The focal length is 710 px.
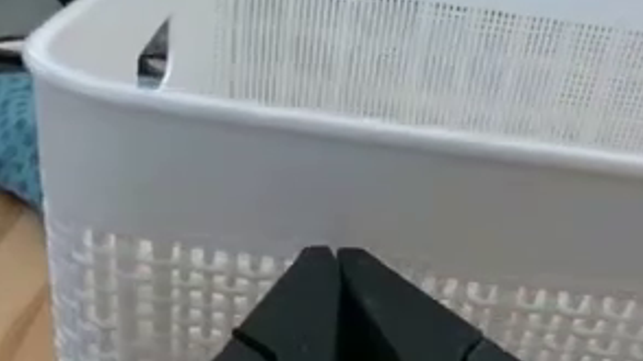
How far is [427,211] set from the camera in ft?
0.335

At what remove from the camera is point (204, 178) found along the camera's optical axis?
98mm

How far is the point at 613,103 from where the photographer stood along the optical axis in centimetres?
40.2

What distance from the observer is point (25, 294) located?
396 millimetres

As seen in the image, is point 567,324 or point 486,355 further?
point 567,324

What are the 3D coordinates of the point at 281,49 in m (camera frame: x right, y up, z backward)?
(-0.023, 0.070, -0.377)

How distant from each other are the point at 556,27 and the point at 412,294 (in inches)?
13.12

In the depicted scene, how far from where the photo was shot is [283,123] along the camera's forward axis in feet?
0.312

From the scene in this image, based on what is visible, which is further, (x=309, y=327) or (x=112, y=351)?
(x=112, y=351)

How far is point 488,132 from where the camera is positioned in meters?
0.401

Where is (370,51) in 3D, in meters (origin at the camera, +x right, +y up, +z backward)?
(0.025, 0.070, -0.383)

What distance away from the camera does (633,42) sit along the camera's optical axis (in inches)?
15.38

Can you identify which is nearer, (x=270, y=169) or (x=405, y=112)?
(x=270, y=169)

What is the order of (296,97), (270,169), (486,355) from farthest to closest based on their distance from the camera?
(296,97) > (270,169) > (486,355)

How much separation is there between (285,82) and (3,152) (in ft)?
0.759

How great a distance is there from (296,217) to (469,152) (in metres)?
0.025

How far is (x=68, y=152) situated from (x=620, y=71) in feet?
1.184

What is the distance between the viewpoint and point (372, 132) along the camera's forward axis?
97 millimetres

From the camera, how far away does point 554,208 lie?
10.3 cm

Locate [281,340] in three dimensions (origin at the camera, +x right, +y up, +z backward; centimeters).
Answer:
(-0.4, -1.6, -7.3)

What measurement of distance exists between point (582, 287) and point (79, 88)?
0.079 metres

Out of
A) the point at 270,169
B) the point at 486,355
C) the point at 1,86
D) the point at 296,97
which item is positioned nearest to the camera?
the point at 486,355
